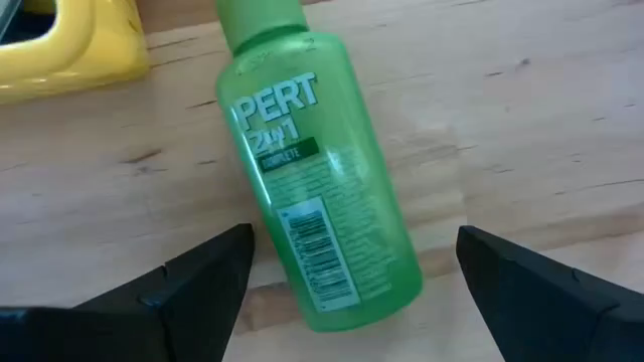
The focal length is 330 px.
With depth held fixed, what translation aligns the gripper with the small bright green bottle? 1.1 centimeters left, 2.3 centimeters up
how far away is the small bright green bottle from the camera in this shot 8.8 centimeters
